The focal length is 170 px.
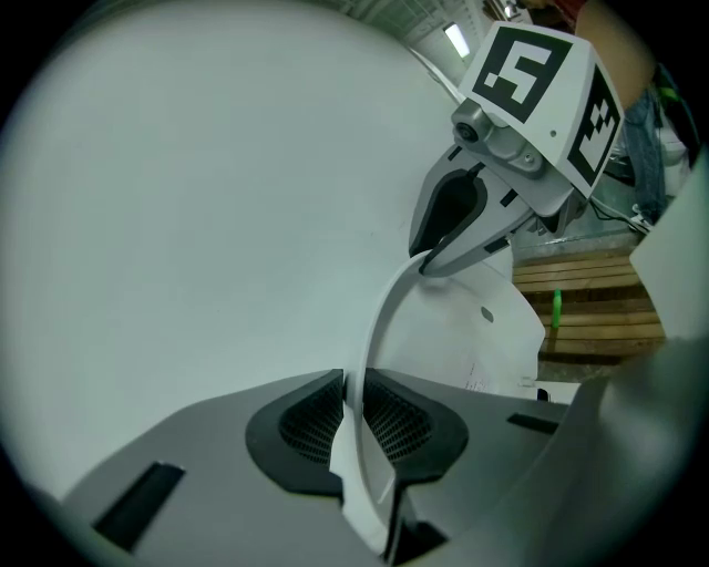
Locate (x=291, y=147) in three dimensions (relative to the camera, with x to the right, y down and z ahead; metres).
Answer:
(-0.081, -0.182, 0.178)

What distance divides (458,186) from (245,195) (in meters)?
0.21

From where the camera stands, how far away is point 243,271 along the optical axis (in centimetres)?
15.0

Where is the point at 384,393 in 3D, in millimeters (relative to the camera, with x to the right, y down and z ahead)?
(17, 58, 79)

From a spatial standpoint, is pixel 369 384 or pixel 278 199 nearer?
pixel 369 384

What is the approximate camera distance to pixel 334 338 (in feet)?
0.64

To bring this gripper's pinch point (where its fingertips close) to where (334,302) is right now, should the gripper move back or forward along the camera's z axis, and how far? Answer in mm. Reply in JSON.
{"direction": "forward", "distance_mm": 89}

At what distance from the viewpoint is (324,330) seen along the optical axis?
190mm

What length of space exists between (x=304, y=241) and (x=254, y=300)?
8.4cm

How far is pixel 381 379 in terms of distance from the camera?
88mm

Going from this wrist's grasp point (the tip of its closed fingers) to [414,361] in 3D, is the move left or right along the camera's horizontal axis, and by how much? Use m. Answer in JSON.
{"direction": "right", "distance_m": 0.055}

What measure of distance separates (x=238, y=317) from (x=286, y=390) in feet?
0.36

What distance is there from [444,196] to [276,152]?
8.03 inches

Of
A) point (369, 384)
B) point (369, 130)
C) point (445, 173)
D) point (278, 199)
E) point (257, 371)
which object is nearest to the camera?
point (369, 384)

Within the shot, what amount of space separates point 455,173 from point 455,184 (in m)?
0.01

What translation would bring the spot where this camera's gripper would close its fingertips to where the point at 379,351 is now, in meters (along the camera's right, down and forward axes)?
(0.016, 0.009, 0.037)

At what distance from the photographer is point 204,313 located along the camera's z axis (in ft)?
0.42

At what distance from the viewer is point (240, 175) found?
0.485ft

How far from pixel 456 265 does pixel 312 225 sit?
0.519ft

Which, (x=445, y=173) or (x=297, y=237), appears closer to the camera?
(x=445, y=173)

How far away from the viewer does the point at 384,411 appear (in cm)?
7.8

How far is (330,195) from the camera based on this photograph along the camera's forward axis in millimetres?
205

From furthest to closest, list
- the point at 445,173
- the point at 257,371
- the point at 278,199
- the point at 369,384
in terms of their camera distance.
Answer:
the point at 278,199 → the point at 257,371 → the point at 445,173 → the point at 369,384

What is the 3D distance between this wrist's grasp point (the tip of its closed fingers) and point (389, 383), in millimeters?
31

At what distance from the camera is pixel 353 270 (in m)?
0.22

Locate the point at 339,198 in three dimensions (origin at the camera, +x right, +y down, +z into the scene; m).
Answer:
(-0.018, -0.117, 0.212)

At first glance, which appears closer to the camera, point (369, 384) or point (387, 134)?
point (369, 384)
